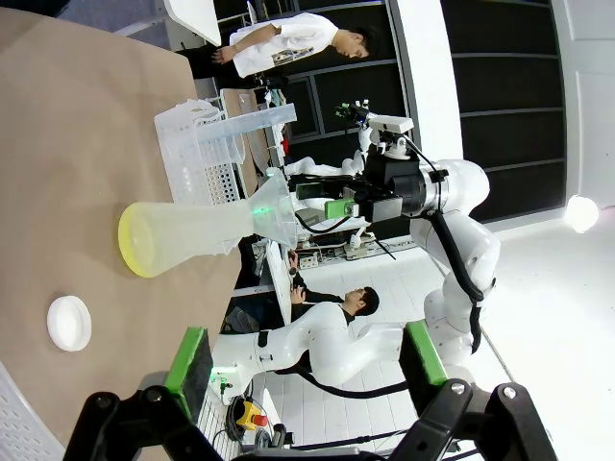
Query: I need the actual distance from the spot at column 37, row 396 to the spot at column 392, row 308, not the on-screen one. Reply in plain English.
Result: Estimated: 13.0ft.
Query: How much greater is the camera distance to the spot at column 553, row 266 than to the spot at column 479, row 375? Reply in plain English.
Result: Roughly 3.1ft farther from the camera.
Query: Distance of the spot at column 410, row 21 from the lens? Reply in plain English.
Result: Maybe 11.0ft.
